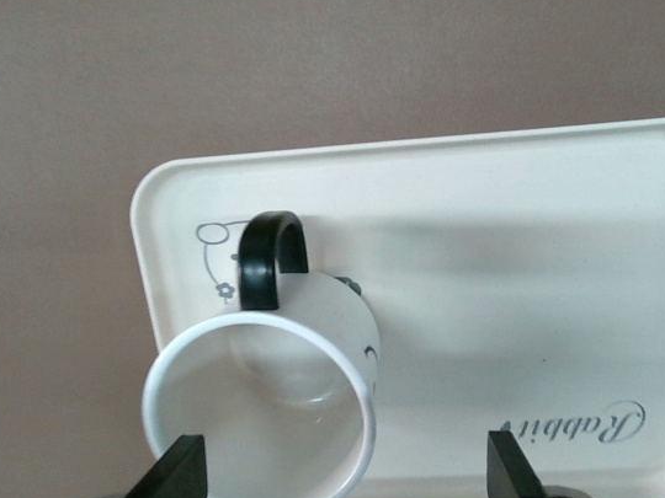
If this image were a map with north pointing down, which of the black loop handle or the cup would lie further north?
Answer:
The cup
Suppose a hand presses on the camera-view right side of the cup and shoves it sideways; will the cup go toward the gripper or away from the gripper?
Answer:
Away from the gripper
